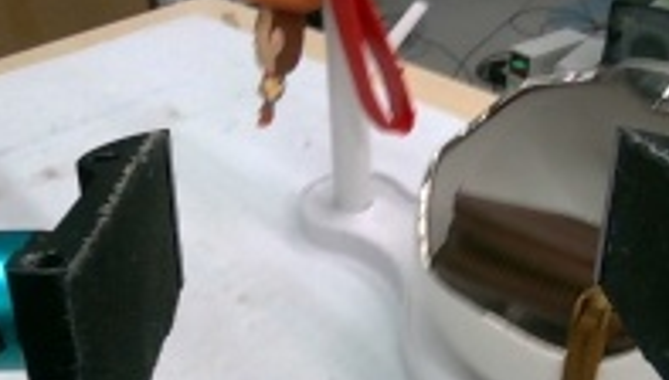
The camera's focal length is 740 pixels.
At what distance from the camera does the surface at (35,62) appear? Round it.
0.66 meters

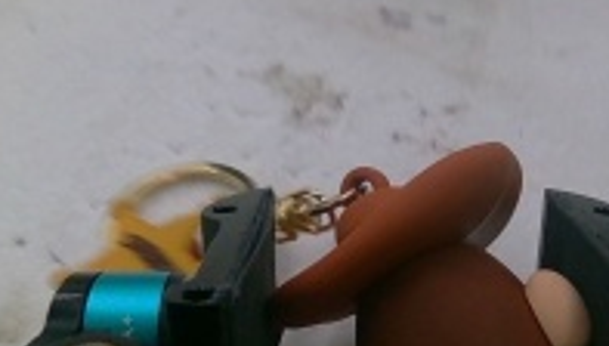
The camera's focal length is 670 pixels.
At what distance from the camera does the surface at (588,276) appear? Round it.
0.08 meters

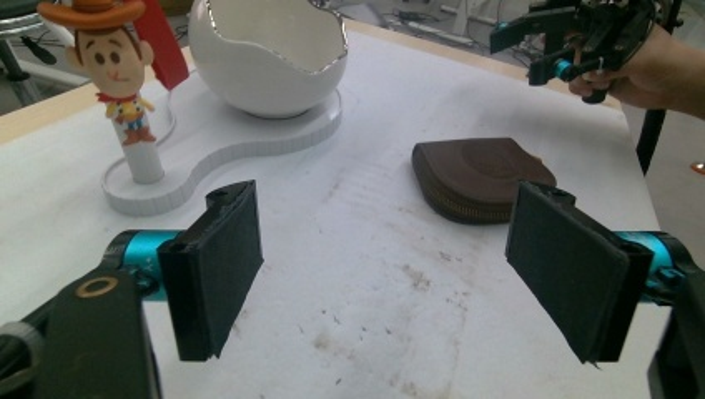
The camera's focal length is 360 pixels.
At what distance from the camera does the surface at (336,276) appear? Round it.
0.23 meters

